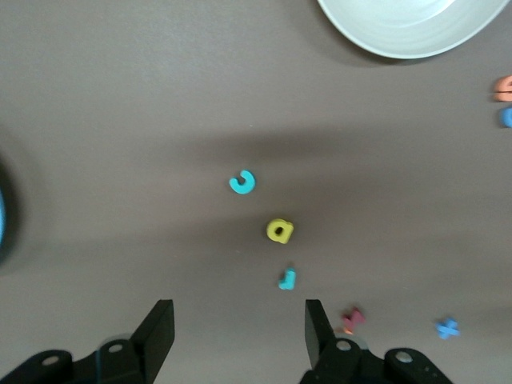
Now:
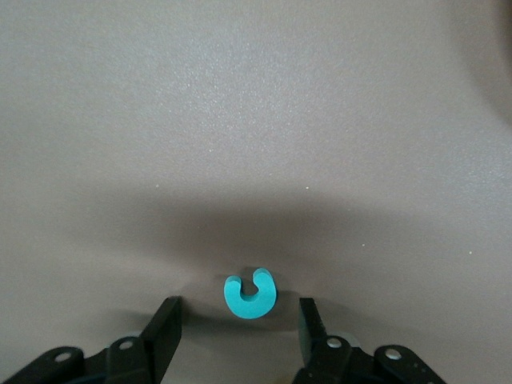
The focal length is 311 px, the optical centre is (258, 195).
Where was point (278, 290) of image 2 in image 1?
[255, 177]
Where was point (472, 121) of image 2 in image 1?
[317, 65]
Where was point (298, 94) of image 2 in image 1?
[230, 83]
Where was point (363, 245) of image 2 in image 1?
[286, 143]
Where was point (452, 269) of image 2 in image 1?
[333, 139]
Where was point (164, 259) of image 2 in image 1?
[199, 181]
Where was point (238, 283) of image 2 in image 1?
[235, 179]
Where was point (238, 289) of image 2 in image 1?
[236, 182]
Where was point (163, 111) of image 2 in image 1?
[173, 115]
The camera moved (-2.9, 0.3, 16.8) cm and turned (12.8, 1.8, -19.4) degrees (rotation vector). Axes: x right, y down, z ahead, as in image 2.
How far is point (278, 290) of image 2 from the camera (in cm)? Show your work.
Match in image 1: (255, 177)
Lens distortion: small
Without the rotation = (255, 177) rotated by (-12.8, -1.8, 19.4) degrees = (240, 244)
Shift in y = 244 - 290 = -46 px
Pixels from centre = 244 - 195 = 49 px
Depth = (focal length * move down - pixels from centre * move ahead) / shift = (311 * 0.3 - 49 * 16.8) / (-46) = (93.3 - 823.2) / (-46) = -729.9 / (-46) = 15.9 cm
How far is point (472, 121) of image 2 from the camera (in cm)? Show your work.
Match in image 1: (317, 65)
Lens distortion: small
Without the rotation = (317, 65) rotated by (-12.8, -1.8, 19.4) degrees = (330, 163)
Shift in x = 330 - 472 = -142 px
Pixels from centre = 330 - 258 = 72 px
Depth = (focal length * move right - pixels from centre * move ahead) / shift = (311 * (-2.9) - 72 * 16.8) / (-142) = (-901.9 - 1209.6) / (-142) = -2111.5 / (-142) = 14.9 cm
